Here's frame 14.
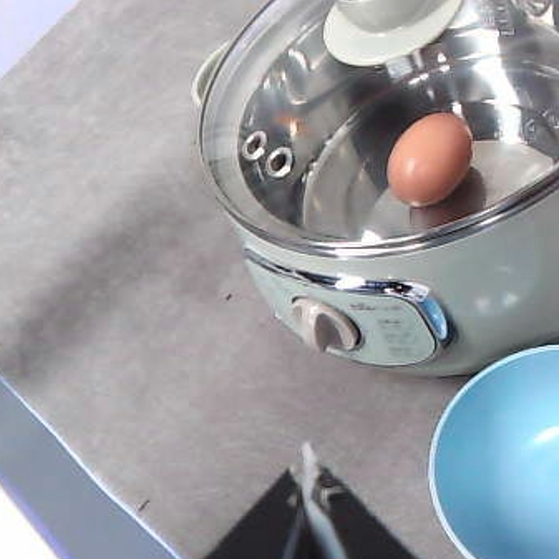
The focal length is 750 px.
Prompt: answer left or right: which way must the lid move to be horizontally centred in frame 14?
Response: Left

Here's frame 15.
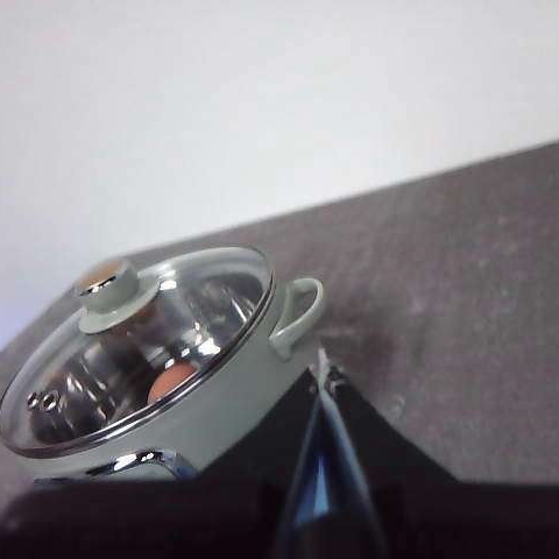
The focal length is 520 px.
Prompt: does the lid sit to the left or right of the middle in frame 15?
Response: Left

